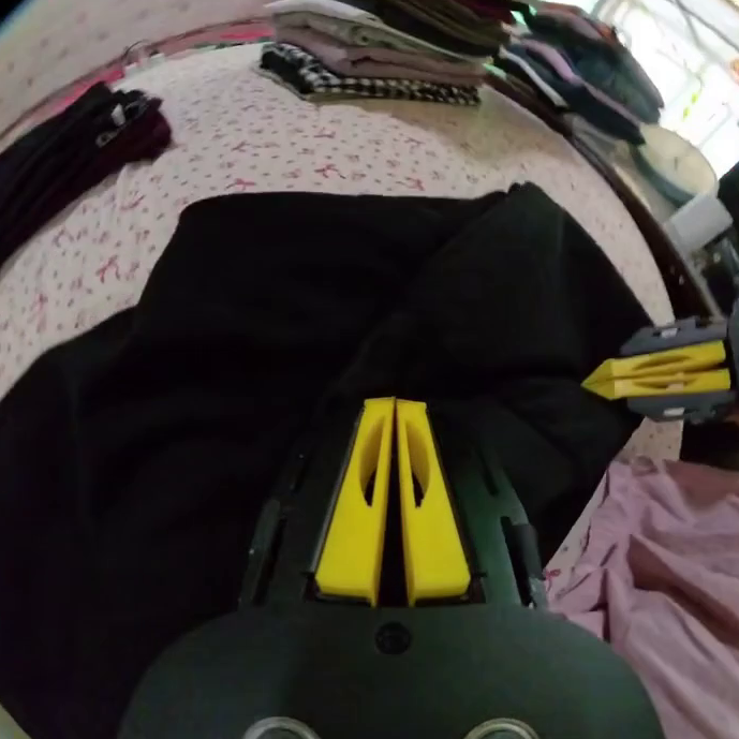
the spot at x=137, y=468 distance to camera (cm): 13
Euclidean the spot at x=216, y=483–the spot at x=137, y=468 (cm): 5
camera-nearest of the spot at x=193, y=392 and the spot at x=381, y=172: spot at x=193, y=392
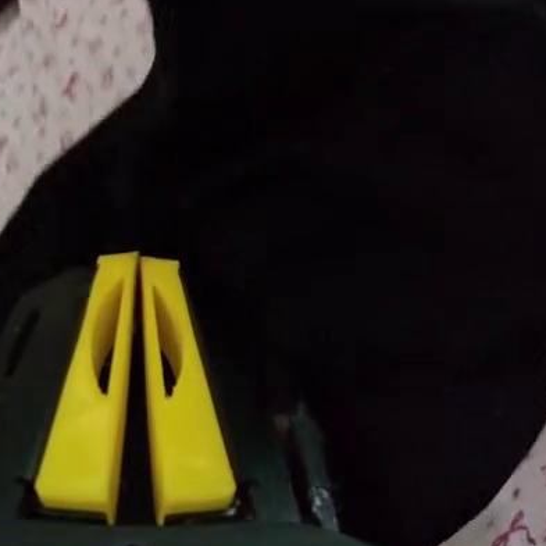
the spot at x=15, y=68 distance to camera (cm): 29
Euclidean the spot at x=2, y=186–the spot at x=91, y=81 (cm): 12
